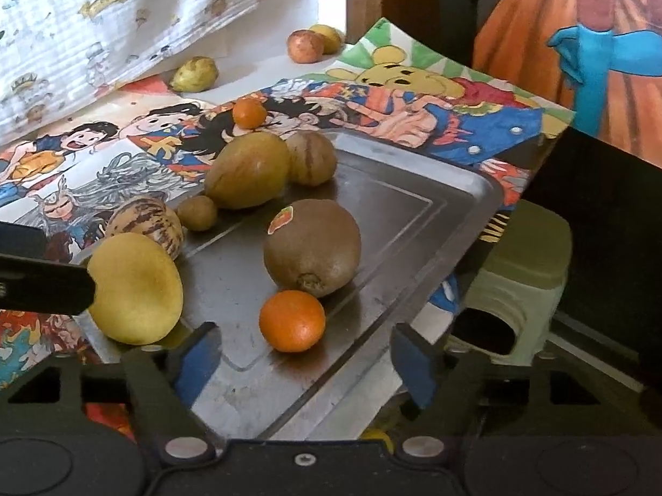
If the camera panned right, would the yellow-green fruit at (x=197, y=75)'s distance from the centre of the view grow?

yes

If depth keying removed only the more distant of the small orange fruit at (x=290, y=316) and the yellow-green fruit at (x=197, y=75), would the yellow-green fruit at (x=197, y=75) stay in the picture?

no

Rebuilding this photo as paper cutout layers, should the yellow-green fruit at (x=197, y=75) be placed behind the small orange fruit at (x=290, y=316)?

yes

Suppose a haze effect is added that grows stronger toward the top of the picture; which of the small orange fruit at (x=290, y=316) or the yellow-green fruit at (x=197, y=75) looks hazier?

the yellow-green fruit

